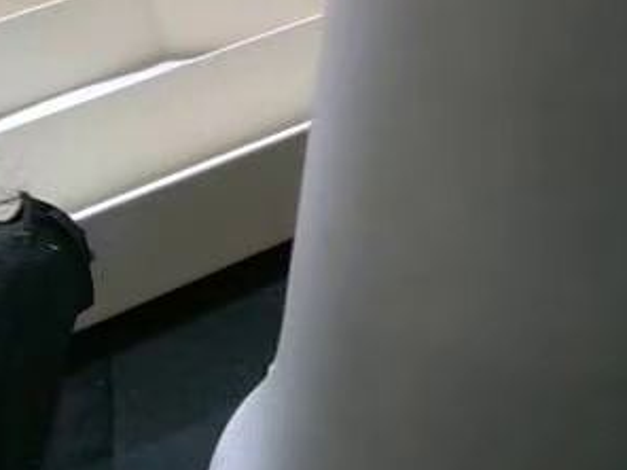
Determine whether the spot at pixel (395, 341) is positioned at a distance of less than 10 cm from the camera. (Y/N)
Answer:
Y
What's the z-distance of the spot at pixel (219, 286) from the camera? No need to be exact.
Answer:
19 cm
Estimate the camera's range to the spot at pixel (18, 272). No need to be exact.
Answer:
8 cm
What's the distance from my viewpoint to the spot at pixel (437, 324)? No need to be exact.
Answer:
6 cm
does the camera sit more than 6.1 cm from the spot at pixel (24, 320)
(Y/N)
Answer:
Y
